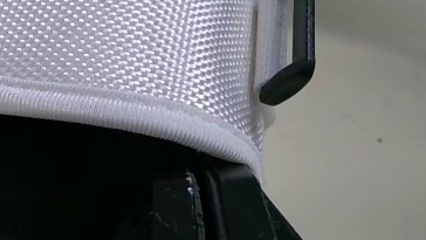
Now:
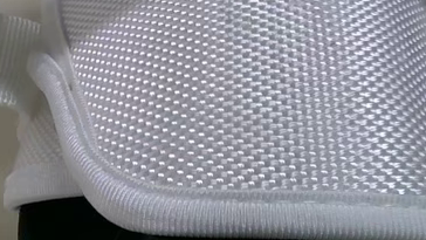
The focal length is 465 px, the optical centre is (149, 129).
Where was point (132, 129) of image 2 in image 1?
out of view
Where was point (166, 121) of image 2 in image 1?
[14, 4]
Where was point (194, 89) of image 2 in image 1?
out of view
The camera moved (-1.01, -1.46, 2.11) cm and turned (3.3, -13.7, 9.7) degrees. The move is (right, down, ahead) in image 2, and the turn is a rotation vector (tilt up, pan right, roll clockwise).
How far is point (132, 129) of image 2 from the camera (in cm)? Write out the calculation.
Same point in image 1: out of view, so can't triangulate
Depth ≈ 7.5 cm
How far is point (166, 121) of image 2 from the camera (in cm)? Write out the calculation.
Same point in image 1: (14, 4)
Lens distortion: small
With the camera's turn undone = (14, 4) rotated by (-3.3, 13.7, -9.7) degrees = (114, 51)
Disparity in y = 51 - 121 = -70 px
Pixels from centre = 51 - 129 = -78 px
Depth = (focal length · move down - pixels from centre · move ahead) / disparity = (465 · (-1.46) - (-78) · 2.11) / (-70) = (-678.9 - (-164.58)) / (-70) = -514.32 / (-70) = 7.3 cm
